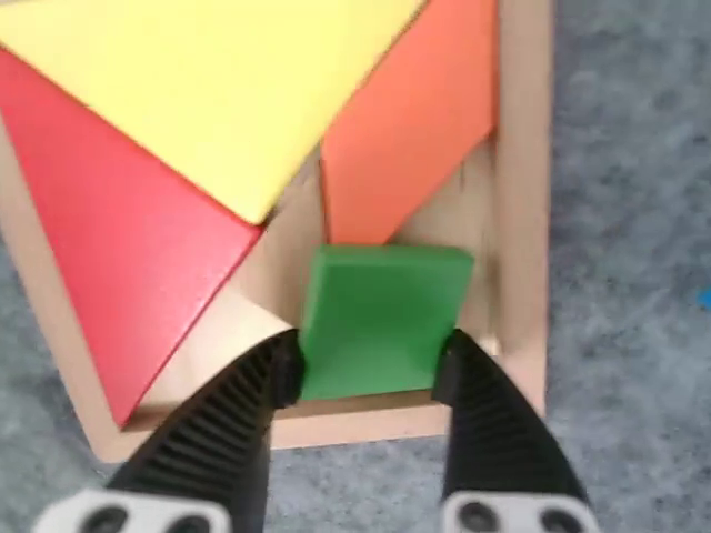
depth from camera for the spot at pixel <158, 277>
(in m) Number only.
0.12
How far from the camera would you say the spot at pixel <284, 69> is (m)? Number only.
0.10
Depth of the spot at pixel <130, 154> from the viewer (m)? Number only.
0.11
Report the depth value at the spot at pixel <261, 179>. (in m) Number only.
0.11
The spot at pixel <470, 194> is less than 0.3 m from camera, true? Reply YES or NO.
YES
